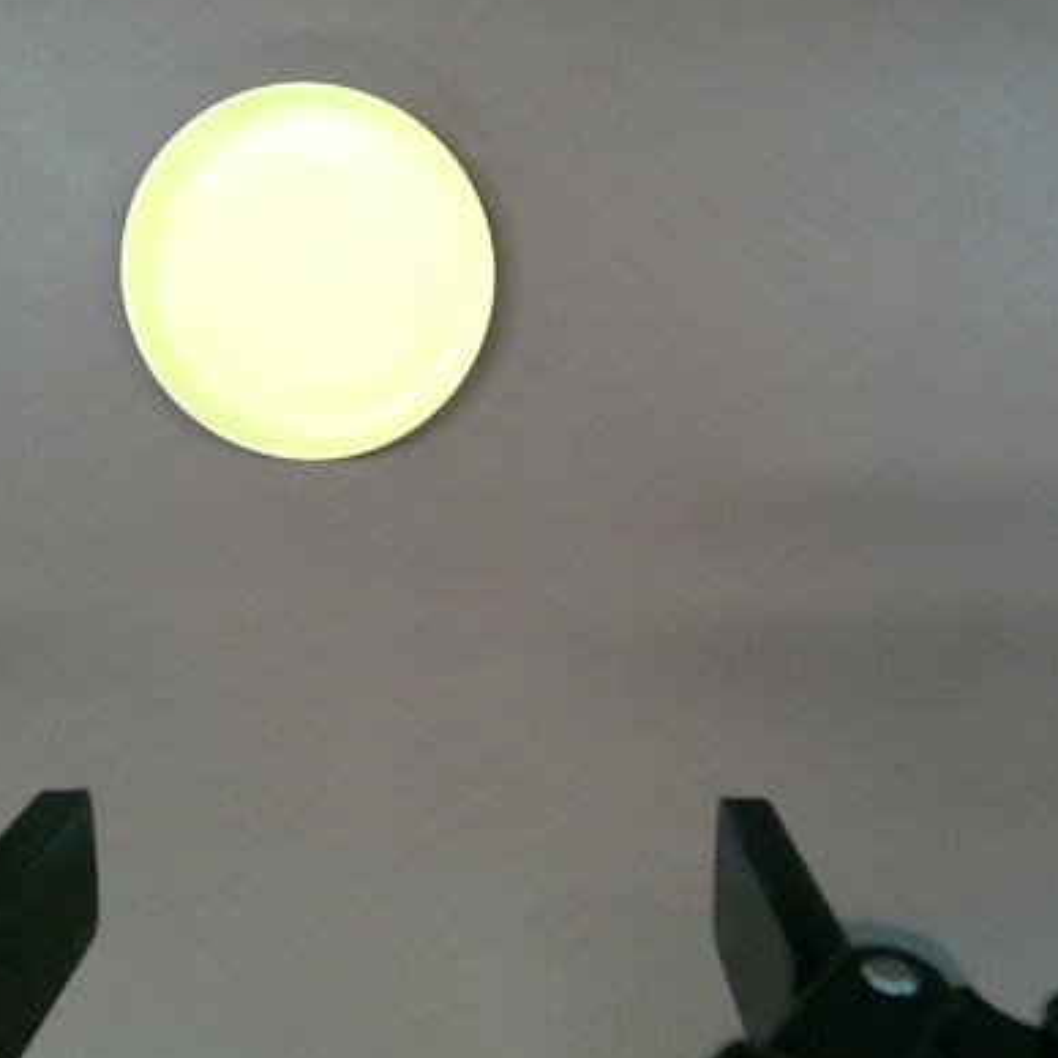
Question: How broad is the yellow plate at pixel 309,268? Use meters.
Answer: approx. 0.185 meters

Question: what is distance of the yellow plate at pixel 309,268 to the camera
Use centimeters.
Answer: approx. 53.4 centimeters

